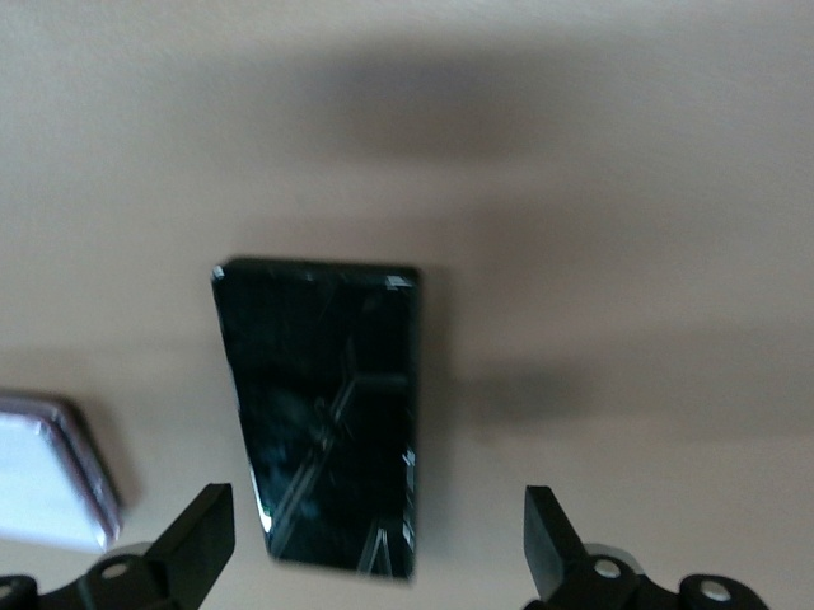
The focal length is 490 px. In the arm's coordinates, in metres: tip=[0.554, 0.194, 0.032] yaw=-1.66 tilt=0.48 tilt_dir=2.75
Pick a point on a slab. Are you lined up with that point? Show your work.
Slab: at (324, 420)
Spot straight below the gripper: (393, 439)
Offset right in the image ≈ -0.027 m
Offset up in the image ≈ 0.007 m
Image right, in the arm's axes = (cos(yaw), sin(yaw)) = (cos(-1.66), sin(-1.66)) = (-0.089, -0.996)
Image up, in the arm's axes = (-sin(yaw), cos(yaw)) = (0.996, -0.089)
Move = offset right × image right + offset up × image up = -0.027 × (-0.089, -0.996) + 0.007 × (0.996, -0.089) = (0.009, 0.026) m
Goal = tip + move = (0.554, 0.194) + (0.009, 0.026) = (0.563, 0.220) m
Length of the move = √(0.009² + 0.026²) = 0.028 m
Lined up (within 0.02 m)? 0.028 ≥ 0.02, so no
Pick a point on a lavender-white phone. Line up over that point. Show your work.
Lavender-white phone: at (45, 464)
Spot straight below the gripper: (393, 439)
Offset right in the image ≈ -0.156 m
Offset up in the image ≈ -0.028 m
Image right, in the arm's axes = (cos(yaw), sin(yaw)) = (cos(-1.66), sin(-1.66)) = (-0.089, -0.996)
Image up, in the arm's axes = (-sin(yaw), cos(yaw)) = (0.996, -0.089)
Move = offset right × image right + offset up × image up = -0.156 × (-0.089, -0.996) + (-0.028) × (0.996, -0.089) = (-0.014, 0.158) m
Goal = tip + move = (0.554, 0.194) + (-0.014, 0.158) = (0.540, 0.352) m
Length of the move = √((-0.014)² + 0.158²) = 0.159 m
Lined up already (within 0.02 m)? 0.159 ≥ 0.02, so no
